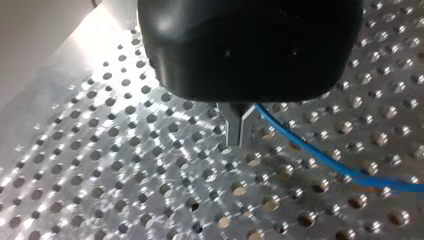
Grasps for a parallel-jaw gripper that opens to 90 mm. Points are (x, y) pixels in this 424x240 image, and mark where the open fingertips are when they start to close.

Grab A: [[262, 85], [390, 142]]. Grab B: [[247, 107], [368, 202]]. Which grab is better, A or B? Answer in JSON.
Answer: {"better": "B", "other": "misses"}

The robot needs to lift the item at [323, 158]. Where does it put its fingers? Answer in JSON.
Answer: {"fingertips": [[254, 108], [369, 189]]}

